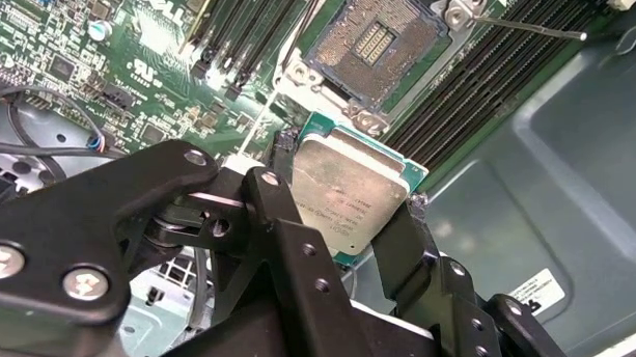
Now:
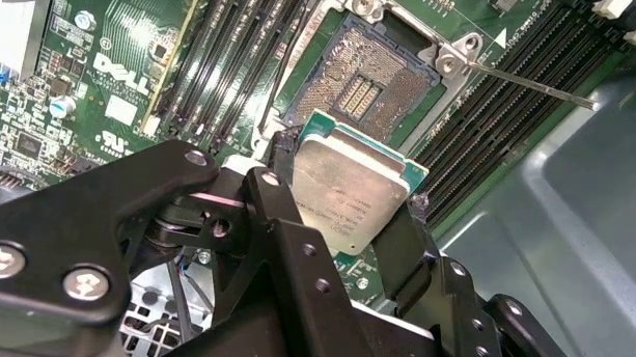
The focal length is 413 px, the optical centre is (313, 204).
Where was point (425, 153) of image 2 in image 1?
[428, 100]
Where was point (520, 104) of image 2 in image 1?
[514, 60]
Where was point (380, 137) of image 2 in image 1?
[390, 82]
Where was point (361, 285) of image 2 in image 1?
hidden
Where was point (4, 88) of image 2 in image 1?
[46, 9]
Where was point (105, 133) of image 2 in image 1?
[137, 61]
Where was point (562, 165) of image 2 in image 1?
[548, 117]
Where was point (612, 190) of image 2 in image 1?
[589, 132]
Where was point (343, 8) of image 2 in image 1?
out of view
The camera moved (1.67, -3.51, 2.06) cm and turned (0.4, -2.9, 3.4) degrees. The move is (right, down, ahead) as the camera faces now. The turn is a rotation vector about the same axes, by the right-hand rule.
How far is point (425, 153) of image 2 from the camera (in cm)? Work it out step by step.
Match in image 1: (428, 100)
Lens distortion: small
With the camera's turn undone = (428, 100) rotated by (-0.4, 2.9, -3.4) degrees = (444, 94)
Disparity in y = 94 - 153 = -59 px
Pixels from centre = 94 - 204 = -110 px
Depth = (focal length * move down - pixels from centre * move ahead) / disparity = (413 * (-3.51) - (-110) * 2.06) / (-59) = (-1449.63 - (-226.6)) / (-59) = -1223.03 / (-59) = 20.7 cm
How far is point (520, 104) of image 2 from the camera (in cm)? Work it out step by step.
Match in image 1: (514, 60)
Lens distortion: small
With the camera's turn undone = (514, 60) rotated by (-0.4, 2.9, -3.4) degrees = (531, 47)
Disparity in y = 47 - 104 = -57 px
Pixels from centre = 47 - 204 = -157 px
Depth = (focal length * move down - pixels from centre * move ahead) / disparity = (413 * (-3.51) - (-157) * 2.06) / (-57) = (-1449.63 - (-323.42)) / (-57) = -1126.21 / (-57) = 19.8 cm
